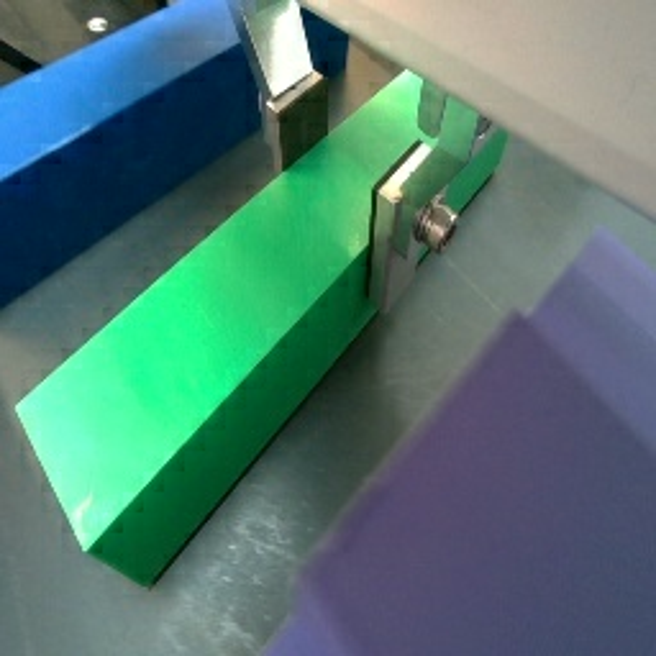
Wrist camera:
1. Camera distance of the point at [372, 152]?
157 mm
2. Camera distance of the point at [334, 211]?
143 mm
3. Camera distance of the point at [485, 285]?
170 mm
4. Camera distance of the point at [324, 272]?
134 mm
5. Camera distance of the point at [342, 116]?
201 mm
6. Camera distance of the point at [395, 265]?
138 mm
